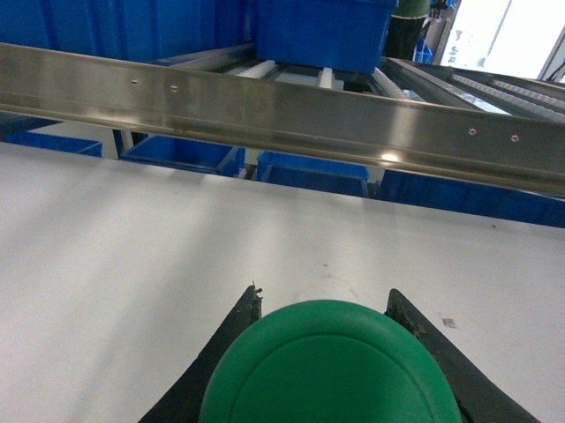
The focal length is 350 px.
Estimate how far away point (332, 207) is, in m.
0.562
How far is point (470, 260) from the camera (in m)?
0.494
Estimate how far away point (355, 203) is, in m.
0.573
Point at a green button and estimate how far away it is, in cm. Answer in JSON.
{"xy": [331, 365], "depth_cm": 6.1}
